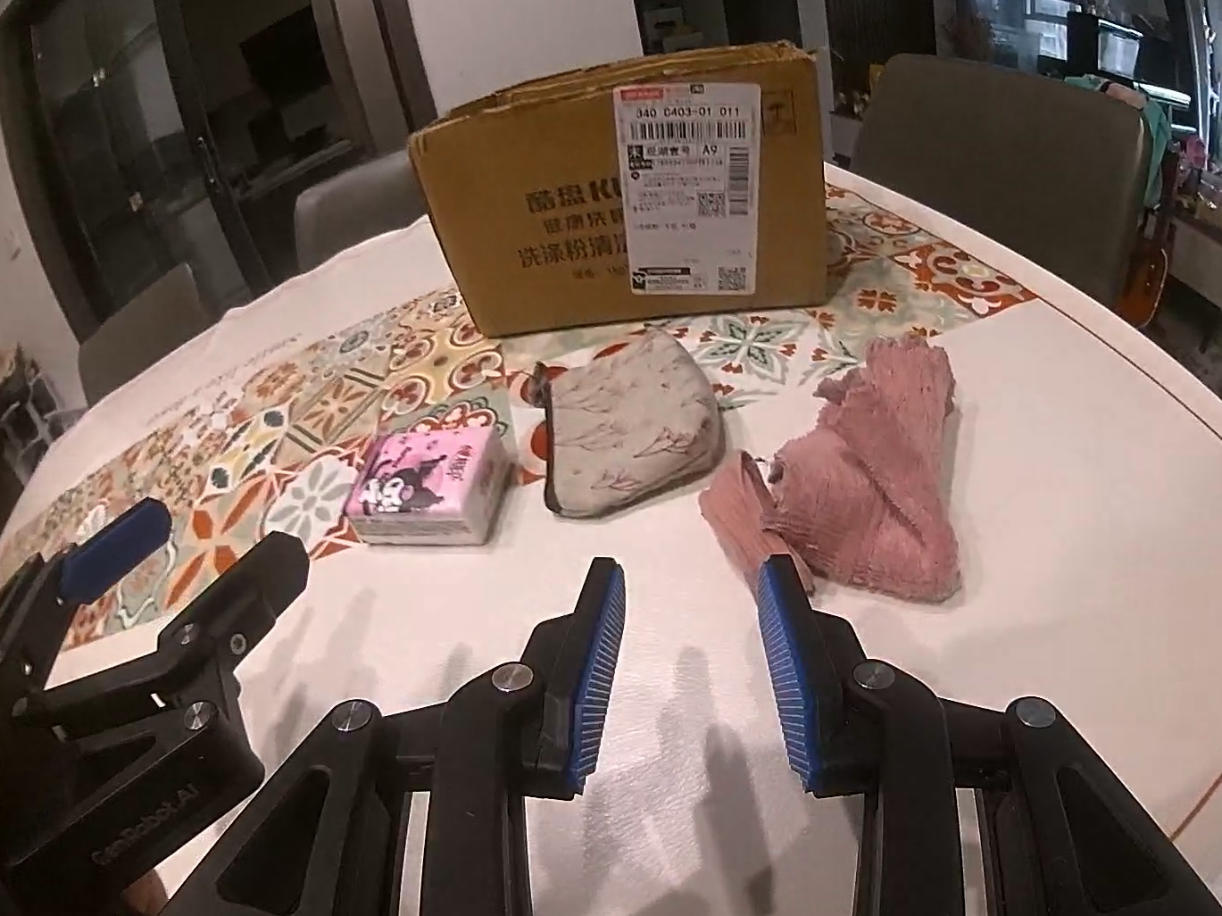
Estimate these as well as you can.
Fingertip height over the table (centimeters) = 6.4
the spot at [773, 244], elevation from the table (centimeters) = 4.4
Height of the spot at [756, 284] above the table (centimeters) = 2.0
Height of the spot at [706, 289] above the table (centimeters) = 1.9
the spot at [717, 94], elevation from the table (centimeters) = 13.5
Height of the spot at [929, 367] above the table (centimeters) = 3.8
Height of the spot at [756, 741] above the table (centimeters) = 0.0
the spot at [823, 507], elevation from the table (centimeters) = 3.5
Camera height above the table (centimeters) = 17.8
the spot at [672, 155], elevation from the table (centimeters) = 10.4
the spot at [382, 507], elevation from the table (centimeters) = 2.7
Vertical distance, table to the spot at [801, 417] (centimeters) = 0.0
